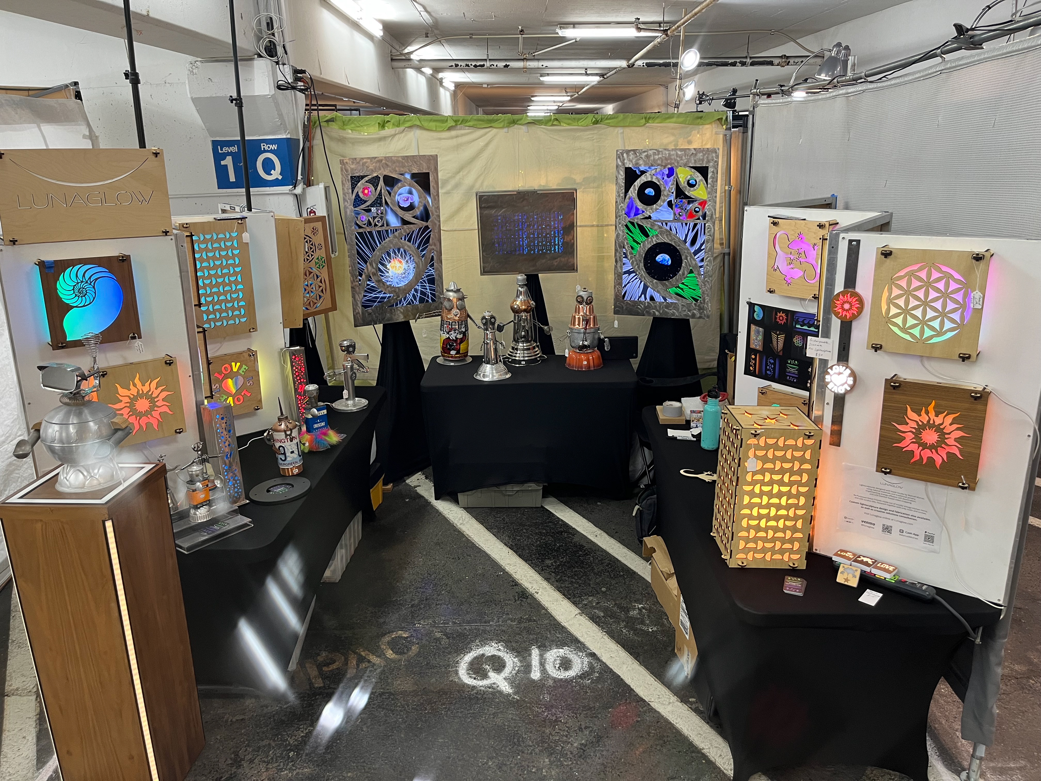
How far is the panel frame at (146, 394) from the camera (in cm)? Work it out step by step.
Opposite edges: (97, 397), (179, 381)
True size ~ 28.6 cm
Size in pixels = sqrt((179 - 97)**2 + (397 - 381)**2) = 84 px
Focal length ~ 780 px
Distance = focal length * true size / size in pixels = 780 * 28.6 / 84 = 265.6 cm
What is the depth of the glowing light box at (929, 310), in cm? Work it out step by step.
Opposite edges: (870, 303), (983, 303)
True size ~ 29.8 cm
Size in pixels = 983 - 870 = 113 px
Distance = focal length * true size / size in pixels = 780 * 29.8 / 113 = 205.7 cm
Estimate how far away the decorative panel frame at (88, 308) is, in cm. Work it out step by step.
Opposite edges: (45, 306), (135, 293)
True size ~ 29.4 cm
Size in pixels = sqrt((135 - 45)**2 + (306 - 293)**2) = 91 px
Distance = focal length * true size / size in pixels = 780 * 29.4 / 91 = 252.0 cm
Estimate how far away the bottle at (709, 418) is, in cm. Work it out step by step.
Opposite edges: (713, 387), (708, 450)
True size ~ 26.7 cm
Size in pixels = sqrt((713 - 708)**2 + (450 - 387)**2) = 63 px
Distance = focal length * true size / size in pixels = 780 * 26.7 / 63 = 330.6 cm
